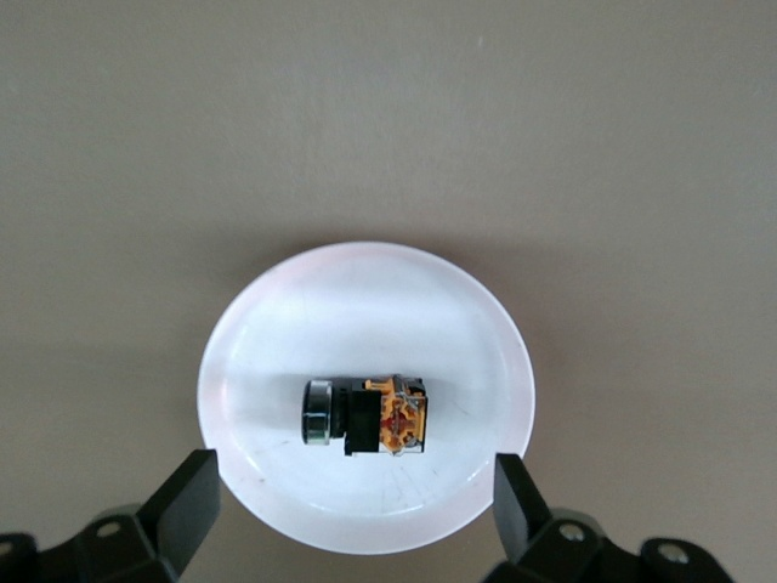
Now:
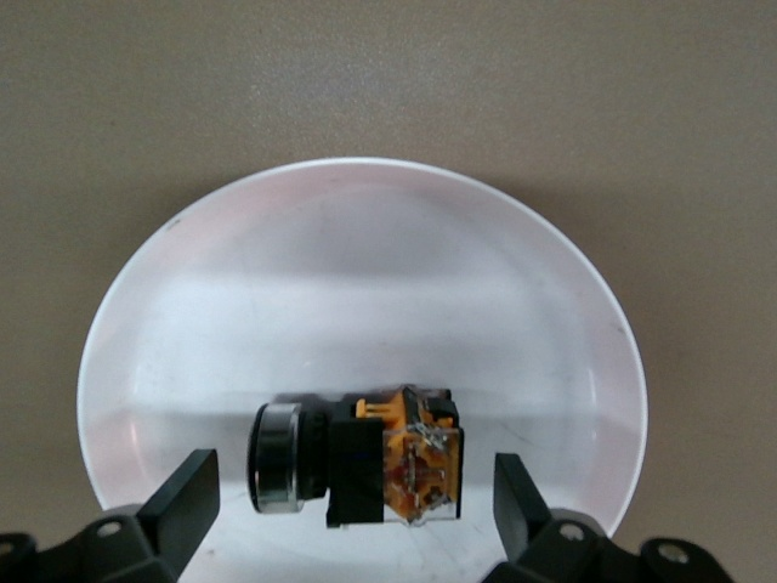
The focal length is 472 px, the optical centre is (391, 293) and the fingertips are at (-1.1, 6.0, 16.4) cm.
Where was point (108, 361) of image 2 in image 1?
[217, 351]
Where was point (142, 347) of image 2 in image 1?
[235, 343]
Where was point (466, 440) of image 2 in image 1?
[429, 403]
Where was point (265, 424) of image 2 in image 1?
[312, 391]
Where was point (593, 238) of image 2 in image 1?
[508, 292]
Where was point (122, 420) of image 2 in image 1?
[218, 389]
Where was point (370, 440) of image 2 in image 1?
[373, 402]
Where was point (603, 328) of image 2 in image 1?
[511, 344]
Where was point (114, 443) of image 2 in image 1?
[213, 403]
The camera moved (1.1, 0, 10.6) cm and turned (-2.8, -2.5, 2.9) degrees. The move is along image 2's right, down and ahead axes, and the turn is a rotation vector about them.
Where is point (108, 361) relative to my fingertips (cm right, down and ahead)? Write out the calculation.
In image 1: (217, 351)
Lens distortion: small
Without the rotation = (217, 351) rotated by (2.8, 2.5, -2.9) degrees = (243, 335)
Shift in x = 243 − 108 = 135 px
Pixels from centre = 243 − 391 = -148 px
Depth = (focal length × move right − pixels from centre × move ahead) ÷ shift = (472 × 1.1 − (-148) × 10.6) ÷ 135 = (519.2 − (-1568.8)) ÷ 135 = 2088 ÷ 135 = 15.5 cm
Right of the camera = (x − centre x) × depth ÷ focal length = (108 − 391) × 15.5 ÷ 472 = -9.3 cm
Down from the camera = (y − centre y) × depth ÷ focal length = (361 − 293) × 15.5 ÷ 472 = 2.2 cm
From the fingertips = (right, down, depth) − fingertips = (-9.3, 2.2, 15.5) − (-1.1, 6.0, 16.4) = (-8.2, -3.8, -0.9) cm
Between the fingers? no
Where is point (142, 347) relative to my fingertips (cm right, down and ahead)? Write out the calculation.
In image 1: (235, 343)
Lens distortion: small
Without the rotation = (235, 343) rotated by (2.8, 2.5, -2.9) degrees = (260, 326)
Shift in x = 260 − 142 = 118 px
Pixels from centre = 260 − 391 = -131 px
Depth = (focal length × move right − pixels from centre × move ahead) ÷ shift = (472 × 1.1 − (-131) × 10.6) ÷ 118 = (519.2 − (-1388.6)) ÷ 118 = 1907.8 ÷ 118 = 16.2 cm
Right of the camera = (x − centre x) × depth ÷ focal length = (142 − 391) × 16.2 ÷ 472 = -8.5 cm
Down from the camera = (y − centre y) × depth ÷ focal length = (347 − 293) × 16.2 ÷ 472 = 1.9 cm
From the fingertips = (right, down, depth) − fingertips = (-8.5, 1.9, 16.2) − (-1.1, 6.0, 16.4) = (-7.4, -4.1, -0.2) cm
Between the fingers? no
